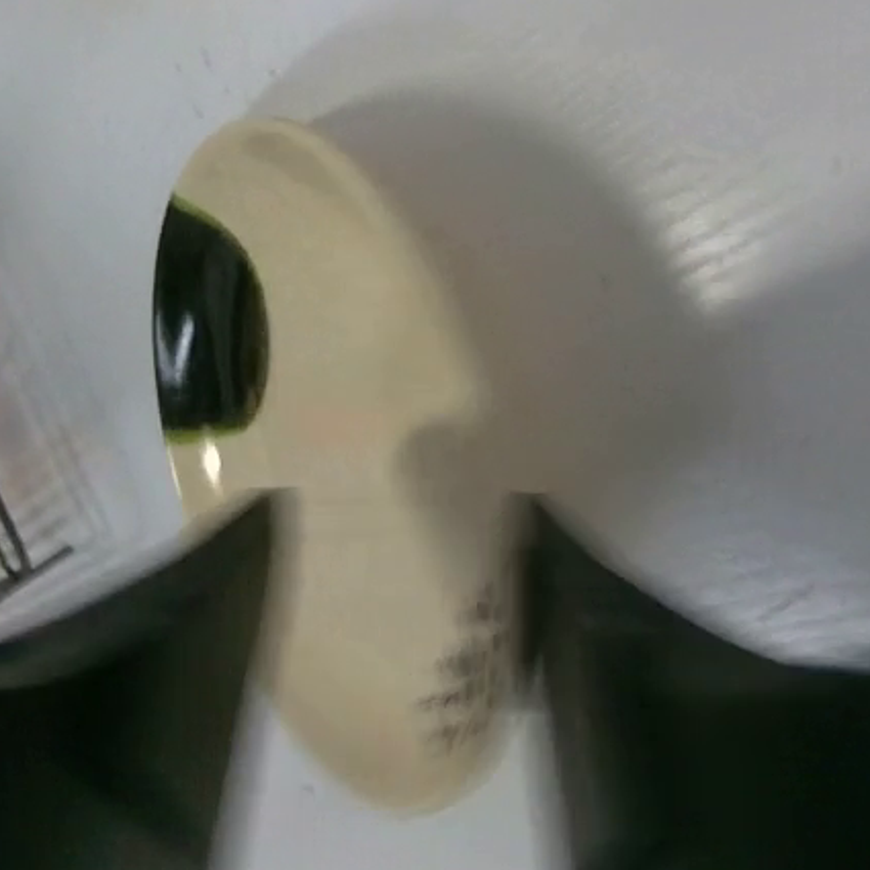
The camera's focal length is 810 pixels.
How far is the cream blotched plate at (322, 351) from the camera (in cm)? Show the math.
Actual size ≈ 16.1 cm
Opposite edges: (281, 122), (388, 806)
Apparent size = √((388 - 281)² + (806 - 122)²) = 692 px
Depth = focal length · actual size / apparent size = 810 · 16.1 / 692 = 18.8 cm
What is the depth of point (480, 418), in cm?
17.7
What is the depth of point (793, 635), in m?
0.155
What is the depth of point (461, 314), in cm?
17.4
